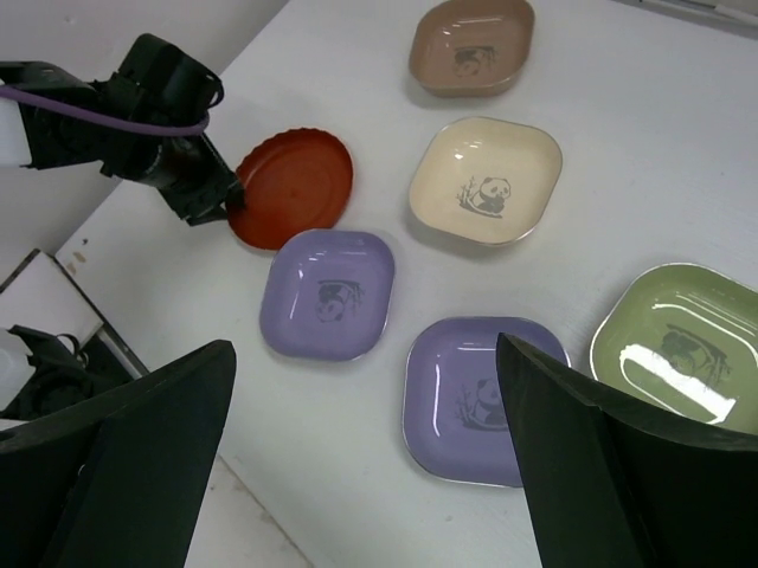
(1) The cream panda plate @ x=488, y=172 width? (Unit: centimetres) No need to be exact. Just the number.
Solution: 14
(2) What's the camera's distance to the red-orange plate @ x=296, y=178? (Unit: centimetres) No need to be exact. Just the number.
Solution: 59
(3) Identify the one closer to the camera: the sage green plate @ x=675, y=346 or the cream panda plate @ x=488, y=172.
Solution: sage green plate
